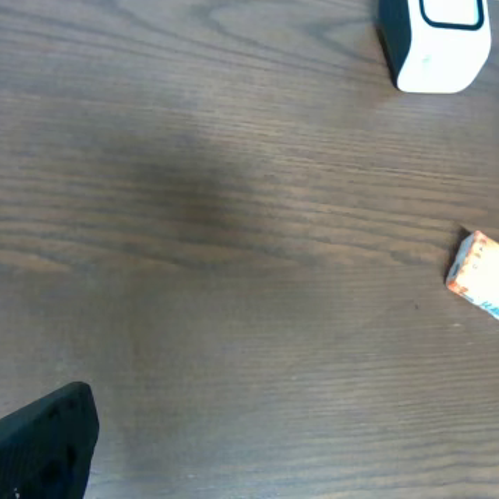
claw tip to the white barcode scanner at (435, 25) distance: 40 centimeters
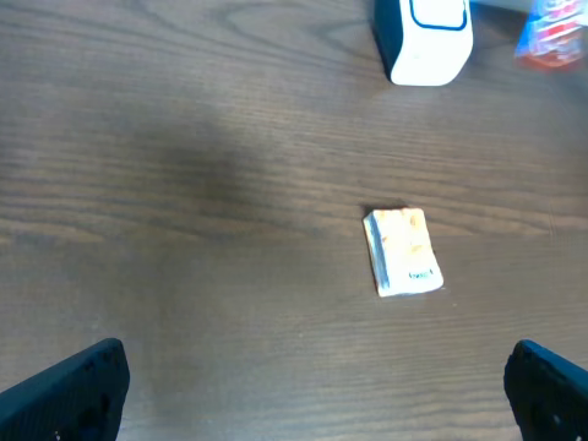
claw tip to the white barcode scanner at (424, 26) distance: 41 centimeters
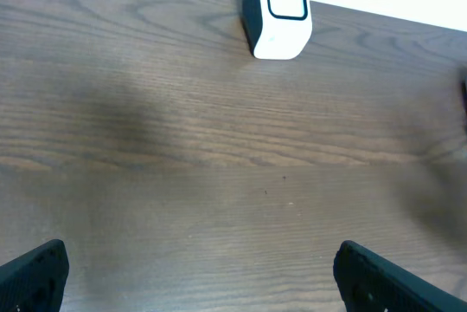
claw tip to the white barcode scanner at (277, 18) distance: 40 centimeters
